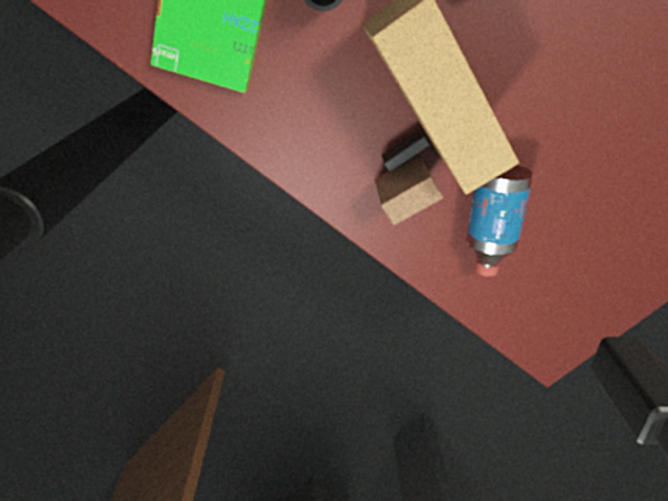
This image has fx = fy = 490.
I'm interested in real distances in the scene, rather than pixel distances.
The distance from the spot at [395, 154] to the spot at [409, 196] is 62 millimetres.
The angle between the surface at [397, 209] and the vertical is 90 deg.
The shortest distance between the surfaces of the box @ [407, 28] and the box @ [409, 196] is 21 millimetres.
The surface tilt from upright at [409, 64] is 90 deg.
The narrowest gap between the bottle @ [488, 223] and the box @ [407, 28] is 37 millimetres.
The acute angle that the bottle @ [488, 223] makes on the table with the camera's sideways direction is 89 deg.
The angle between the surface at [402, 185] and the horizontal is 89 deg.
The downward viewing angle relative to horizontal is 61 deg.
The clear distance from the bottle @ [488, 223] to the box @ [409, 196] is 52 millimetres.
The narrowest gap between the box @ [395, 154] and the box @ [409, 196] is 11 millimetres.
